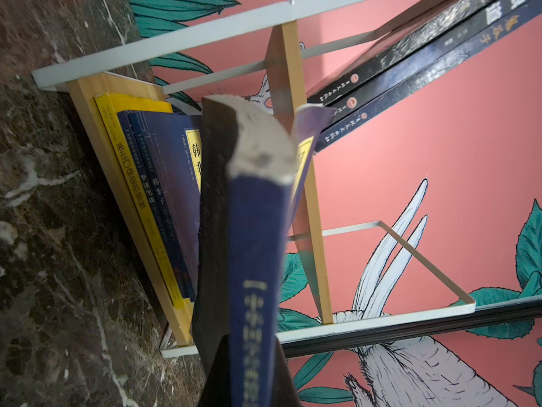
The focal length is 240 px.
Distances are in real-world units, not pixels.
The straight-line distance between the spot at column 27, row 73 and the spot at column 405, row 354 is 37 in.
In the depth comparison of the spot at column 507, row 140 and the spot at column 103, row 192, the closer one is the spot at column 103, row 192.
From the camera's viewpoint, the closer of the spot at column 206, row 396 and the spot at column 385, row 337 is the spot at column 206, row 396.
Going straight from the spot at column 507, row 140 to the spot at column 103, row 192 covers 31 in.
